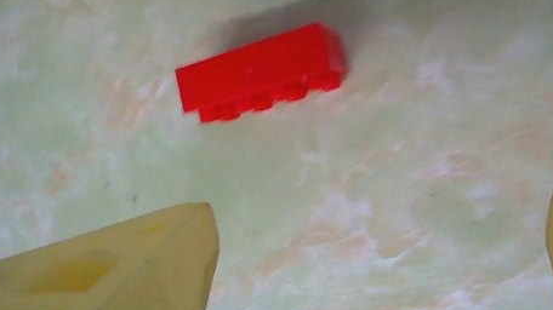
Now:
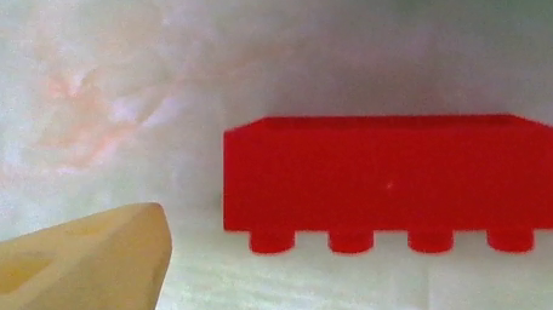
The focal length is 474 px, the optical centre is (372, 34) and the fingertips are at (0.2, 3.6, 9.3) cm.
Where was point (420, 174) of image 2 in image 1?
[263, 61]
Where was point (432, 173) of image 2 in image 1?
[268, 59]
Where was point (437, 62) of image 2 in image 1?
[292, 18]
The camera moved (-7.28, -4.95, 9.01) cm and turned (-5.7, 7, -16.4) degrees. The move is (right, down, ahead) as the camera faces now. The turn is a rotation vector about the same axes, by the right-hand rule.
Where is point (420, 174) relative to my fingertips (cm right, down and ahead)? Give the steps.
Match in image 1: (263, 61)
Lens distortion: small
Without the rotation = (263, 61) rotated by (5.7, -7, 16.4) degrees = (204, -27)
Disparity in x = 204 - 420 = -216 px
Pixels from centre = 204 - 372 = -168 px
Depth = (focal length · move right - pixels from centre · move ahead) / disparity = (474 · (-7.28) - (-168) · 9.01) / (-216) = (-3450.72 - (-1513.68)) / (-216) = -1937.04 / (-216) = 9.0 cm
Right of the camera = (x - centre x) · depth / focal length = (420 - 372) · 9.0 / 474 = 0.9 cm
Down from the camera = (y - centre y) · depth / focal length = (174 - 34) · 9.0 / 474 = 2.7 cm
From the fingertips = (right, down, depth) - fingertips = (0.9, 2.7, 9.0) - (0.2, 3.6, 9.3) = (0.7, -0.9, -0.3) cm
If I closed now, would that point be between the fingertips? yes
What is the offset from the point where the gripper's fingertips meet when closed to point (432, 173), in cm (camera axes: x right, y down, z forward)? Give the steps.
Match in image 1: (268, 59)
Lens distortion: small
Without the rotation = (268, 59) rotated by (5.7, -7, 16.4) degrees = (210, -28)
Disparity in x = 210 - 432 = -222 px
Pixels from centre = 210 - 372 = -162 px
Depth = (focal length · move right - pixels from centre · move ahead) / disparity = (474 · (-7.28) - (-162) · 9.01) / (-222) = (-3450.72 - (-1459.62)) / (-222) = -1991.1 / (-222) = 9.0 cm
Right of the camera = (x - centre x) · depth / focal length = (432 - 372) · 9.0 / 474 = 1.1 cm
Down from the camera = (y - centre y) · depth / focal length = (173 - 34) · 9.0 / 474 = 2.6 cm
From the fingertips = (right, down, depth) - fingertips = (1.1, 2.6, 9.0) - (0.2, 3.6, 9.3) = (0.9, -1.0, -0.3) cm
If I closed now, would that point be between the fingertips? maybe
